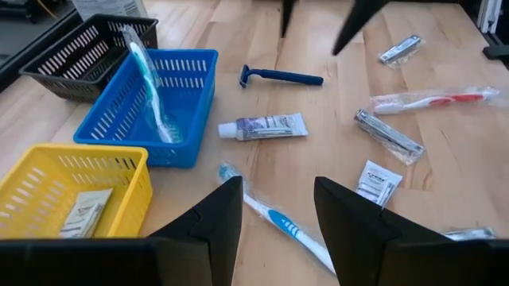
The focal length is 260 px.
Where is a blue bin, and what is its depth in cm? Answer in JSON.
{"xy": [114, 125], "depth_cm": 28.1}
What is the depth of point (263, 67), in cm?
38.7
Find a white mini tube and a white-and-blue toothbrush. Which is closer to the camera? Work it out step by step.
White mini tube: at (274, 126), depth ≈ 29.3 cm
White-and-blue toothbrush: at (264, 210), depth ≈ 23.8 cm
Depths: 23.8 < 29.3
Closer to the camera: white-and-blue toothbrush
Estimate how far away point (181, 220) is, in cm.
6.9
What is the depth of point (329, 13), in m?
0.49
